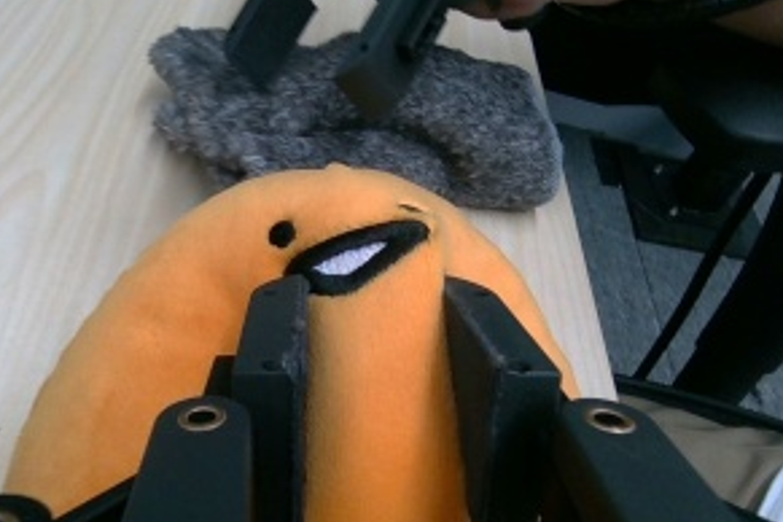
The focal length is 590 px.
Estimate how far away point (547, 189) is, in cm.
25.2
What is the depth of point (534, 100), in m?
0.263
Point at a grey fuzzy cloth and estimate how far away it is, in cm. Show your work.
Location: (466, 138)
Edges: (171, 100), (555, 134)
Span in the image = √((555 - 171)² + (134 - 100)²) = 386 px
Physical span ≈ 16.4 cm
Depth = focal length · physical span / span in the image = 590 · 16.4 / 386 = 25.1 cm
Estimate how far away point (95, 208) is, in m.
0.238
